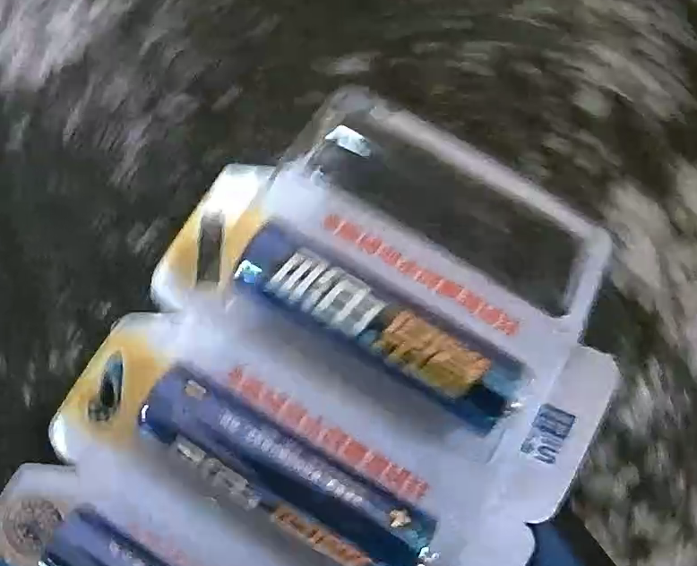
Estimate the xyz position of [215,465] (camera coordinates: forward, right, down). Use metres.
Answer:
(0.089, -0.021, 0.030)

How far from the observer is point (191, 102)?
0.13 metres

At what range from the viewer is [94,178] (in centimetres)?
12.1

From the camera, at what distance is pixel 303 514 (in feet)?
0.28

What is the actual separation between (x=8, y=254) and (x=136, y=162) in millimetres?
37

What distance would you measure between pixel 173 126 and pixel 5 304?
0.187ft

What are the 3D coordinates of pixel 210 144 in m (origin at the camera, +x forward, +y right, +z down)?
(0.125, -0.031, -0.032)

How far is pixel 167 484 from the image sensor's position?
0.09m

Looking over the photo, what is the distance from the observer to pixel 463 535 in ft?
0.29

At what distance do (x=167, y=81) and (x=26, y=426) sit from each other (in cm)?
9.0

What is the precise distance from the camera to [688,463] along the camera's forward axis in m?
0.11

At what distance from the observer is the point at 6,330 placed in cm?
10.6

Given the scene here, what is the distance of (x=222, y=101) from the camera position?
12.9 centimetres

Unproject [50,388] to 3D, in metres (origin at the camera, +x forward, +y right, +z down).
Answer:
(0.103, -0.060, 0.022)

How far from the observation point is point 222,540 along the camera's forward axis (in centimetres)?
8.5
